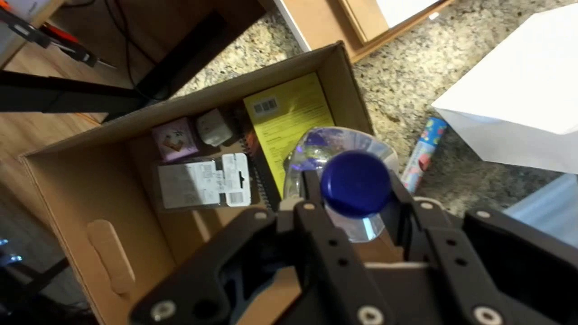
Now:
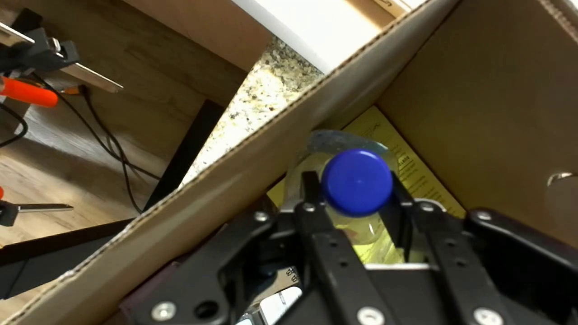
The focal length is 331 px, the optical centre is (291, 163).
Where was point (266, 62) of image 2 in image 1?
[266, 21]
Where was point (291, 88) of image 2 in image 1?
[275, 43]
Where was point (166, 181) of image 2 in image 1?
[161, 67]
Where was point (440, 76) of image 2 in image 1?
[331, 72]
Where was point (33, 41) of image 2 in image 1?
out of view
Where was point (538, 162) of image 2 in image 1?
[349, 119]
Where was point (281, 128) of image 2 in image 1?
[255, 73]
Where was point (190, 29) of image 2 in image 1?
out of view
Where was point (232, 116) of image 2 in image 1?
[236, 47]
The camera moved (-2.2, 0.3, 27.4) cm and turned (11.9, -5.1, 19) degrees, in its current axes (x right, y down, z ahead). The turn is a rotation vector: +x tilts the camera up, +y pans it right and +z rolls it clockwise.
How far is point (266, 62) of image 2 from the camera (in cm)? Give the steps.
In image 1: (266, 21)
Lens distortion: small
Corrected for the turn = (266, 21) rotated by (-11.9, 5.1, -19) degrees = (265, 106)
Parallax in y = 106 − 62 = 44 px
Pixels from centre = 106 − 163 = -57 px
Depth = (focal length × move down − pixels from centre × move ahead) / parallax = (331 × 0.3 − (-57) × 27.4) / 44 = (99.3 − (-1561.8)) / 44 = 1661.1 / 44 = 37.8 cm
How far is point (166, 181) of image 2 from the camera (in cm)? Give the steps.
In image 1: (161, 67)
Lens distortion: small
Corrected for the turn = (161, 67) rotated by (-11.9, 5.1, -19) degrees = (185, 179)
Parallax in x = 185 − 166 = 19 px
Pixels from centre = 185 − 291 = -106 px
Depth = (focal length × move right − pixels from centre × move ahead) / parallax = (331 × (-2.2) − (-106) × 27.4) / 19 = (-728.2 − (-2904.4)) / 19 = 2176.2 / 19 = 114.5 cm
